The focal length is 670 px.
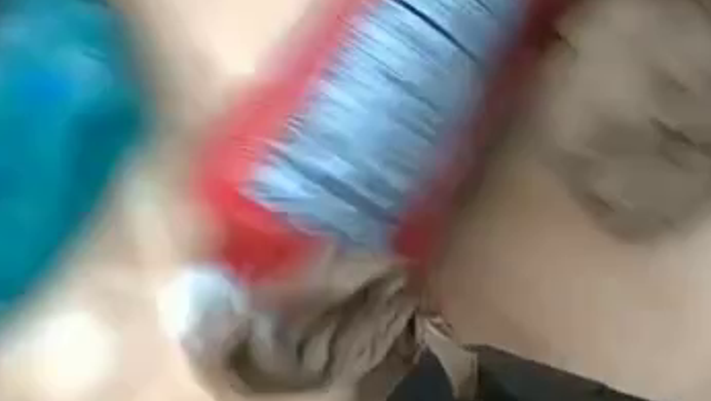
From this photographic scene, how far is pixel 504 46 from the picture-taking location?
0.157m

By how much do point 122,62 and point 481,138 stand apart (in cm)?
27.2

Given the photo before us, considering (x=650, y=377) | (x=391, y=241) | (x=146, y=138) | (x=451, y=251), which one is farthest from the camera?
(x=146, y=138)

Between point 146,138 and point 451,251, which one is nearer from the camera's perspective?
point 451,251

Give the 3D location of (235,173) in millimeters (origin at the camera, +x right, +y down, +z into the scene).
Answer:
(-28, -6, 160)

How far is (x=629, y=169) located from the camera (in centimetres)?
15.0

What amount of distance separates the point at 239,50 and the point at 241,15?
0.070ft

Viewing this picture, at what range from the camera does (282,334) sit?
159 millimetres

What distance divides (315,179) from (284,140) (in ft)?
0.038

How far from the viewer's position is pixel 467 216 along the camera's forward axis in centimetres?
19.1

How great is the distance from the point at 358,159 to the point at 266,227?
0.088ft

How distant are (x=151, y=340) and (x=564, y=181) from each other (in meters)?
0.198

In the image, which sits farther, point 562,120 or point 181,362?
point 181,362

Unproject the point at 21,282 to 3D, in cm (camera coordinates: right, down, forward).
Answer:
(-19.3, 4.8, 39.1)

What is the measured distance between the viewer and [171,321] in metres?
0.285

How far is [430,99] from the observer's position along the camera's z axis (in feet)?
0.511

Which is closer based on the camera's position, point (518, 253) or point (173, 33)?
point (518, 253)

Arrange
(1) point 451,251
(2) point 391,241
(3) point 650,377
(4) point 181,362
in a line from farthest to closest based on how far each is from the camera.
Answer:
(4) point 181,362, (1) point 451,251, (2) point 391,241, (3) point 650,377

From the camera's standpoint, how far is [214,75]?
1.089ft

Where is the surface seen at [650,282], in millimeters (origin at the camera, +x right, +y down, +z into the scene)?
(67, 19, 146)

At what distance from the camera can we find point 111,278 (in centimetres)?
33.4

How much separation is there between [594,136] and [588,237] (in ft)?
0.082

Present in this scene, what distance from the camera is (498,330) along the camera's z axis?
17.0cm
